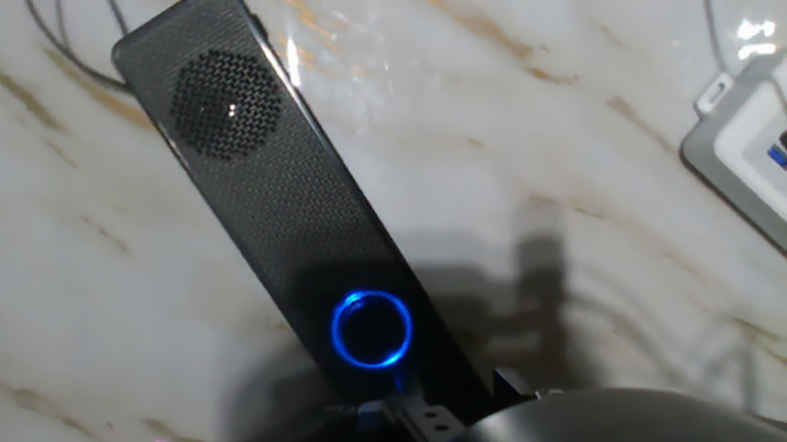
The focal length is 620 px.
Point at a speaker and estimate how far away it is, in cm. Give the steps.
Location: (200, 68)
Edges: (248, 262), (359, 191)
Apparent size = √((359 − 248)² + (262 − 191)²) = 132 px
Physical size ≈ 5.7 cm
Distance from the camera = focal length × physical size / apparent size = 620 × 5.7 / 132 = 26.8 cm
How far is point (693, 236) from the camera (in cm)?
33.9
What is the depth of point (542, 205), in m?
0.332
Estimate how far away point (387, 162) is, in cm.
32.5
